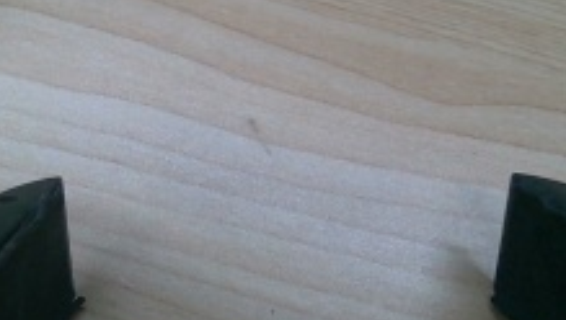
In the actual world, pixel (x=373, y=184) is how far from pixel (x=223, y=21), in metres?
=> 0.054 metres
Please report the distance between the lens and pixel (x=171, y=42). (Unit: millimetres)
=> 130 millimetres
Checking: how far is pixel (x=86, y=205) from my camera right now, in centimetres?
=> 10.9 centimetres
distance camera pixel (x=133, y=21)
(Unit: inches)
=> 5.2 inches
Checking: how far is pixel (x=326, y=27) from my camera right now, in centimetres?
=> 13.6 centimetres
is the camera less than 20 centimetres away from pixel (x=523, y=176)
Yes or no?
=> yes
